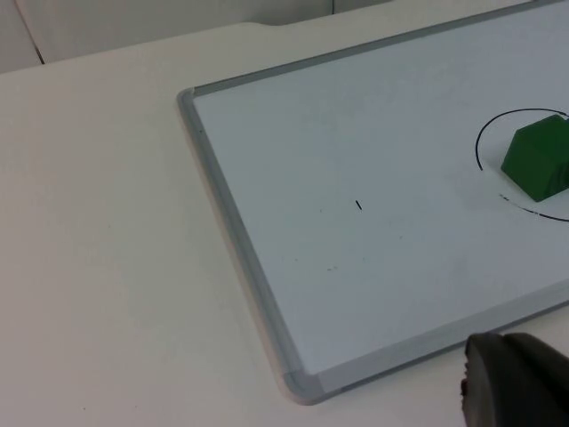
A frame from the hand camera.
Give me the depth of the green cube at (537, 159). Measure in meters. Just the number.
0.480
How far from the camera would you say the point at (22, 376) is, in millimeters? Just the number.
411
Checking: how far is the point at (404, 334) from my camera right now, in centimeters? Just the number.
41.9
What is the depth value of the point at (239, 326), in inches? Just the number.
17.0
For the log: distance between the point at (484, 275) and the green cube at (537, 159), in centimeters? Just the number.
11.7
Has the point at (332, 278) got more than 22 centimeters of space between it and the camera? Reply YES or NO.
YES
